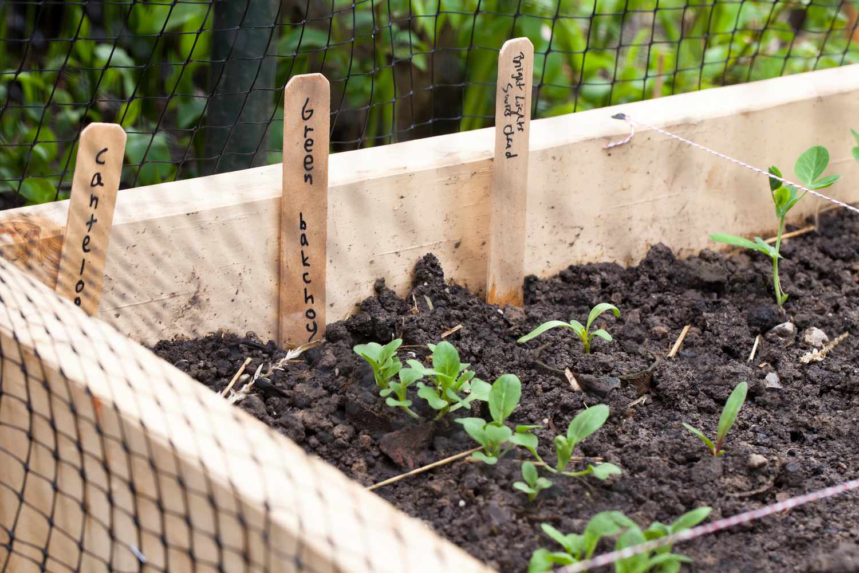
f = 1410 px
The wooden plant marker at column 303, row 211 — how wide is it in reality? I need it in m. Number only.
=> 0.019
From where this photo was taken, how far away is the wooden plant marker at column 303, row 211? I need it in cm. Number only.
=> 62.5
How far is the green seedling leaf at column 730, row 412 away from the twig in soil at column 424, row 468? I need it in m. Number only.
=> 0.122
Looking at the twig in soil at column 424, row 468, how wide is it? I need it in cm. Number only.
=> 0.2
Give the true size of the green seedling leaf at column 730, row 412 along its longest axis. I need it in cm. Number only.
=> 2.9
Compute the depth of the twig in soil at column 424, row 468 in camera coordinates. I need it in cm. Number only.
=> 55.5
